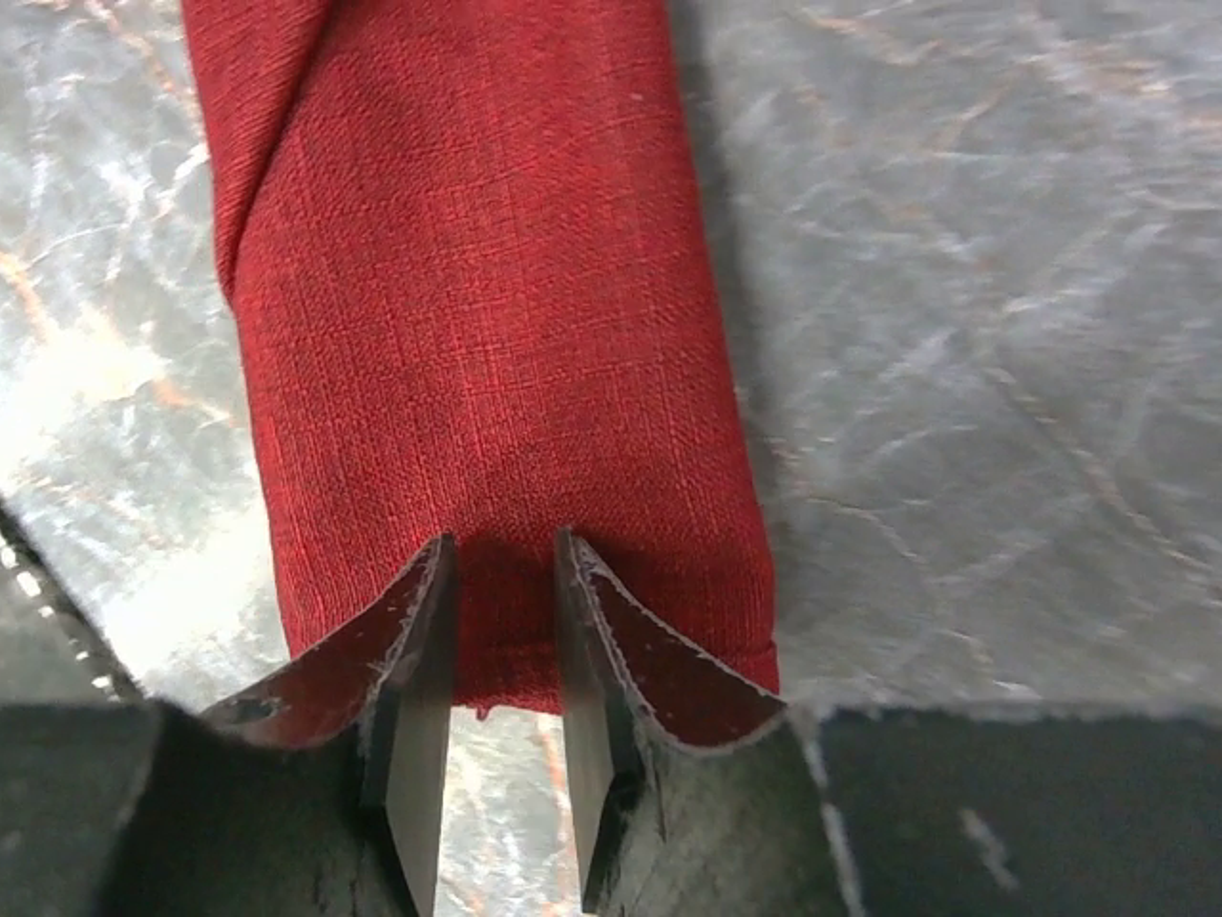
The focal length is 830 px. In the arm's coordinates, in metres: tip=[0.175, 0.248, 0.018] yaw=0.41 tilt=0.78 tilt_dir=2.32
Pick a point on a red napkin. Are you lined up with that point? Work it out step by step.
Red napkin: pixel (461, 239)
Going straight down, the gripper lands at: (506, 554)
Gap right in the image ≈ -0.007 m
Gap up in the image ≈ 0.055 m
Image right, in the arm's axes = (cos(yaw), sin(yaw)) = (cos(0.41), sin(0.41)) = (0.917, 0.399)
Image up, in the arm's axes = (-sin(yaw), cos(yaw)) = (-0.399, 0.917)
Move = gap right * image right + gap up * image up = -0.007 * (0.917, 0.399) + 0.055 * (-0.399, 0.917) = (-0.028, 0.048) m
Target = tip + move = (0.175, 0.248) + (-0.028, 0.048) = (0.147, 0.296) m
Length of the move = sqrt((-0.028)^2 + 0.048^2) = 0.056 m
Lined up (within 0.02 m)? 0.056 >= 0.02, so no
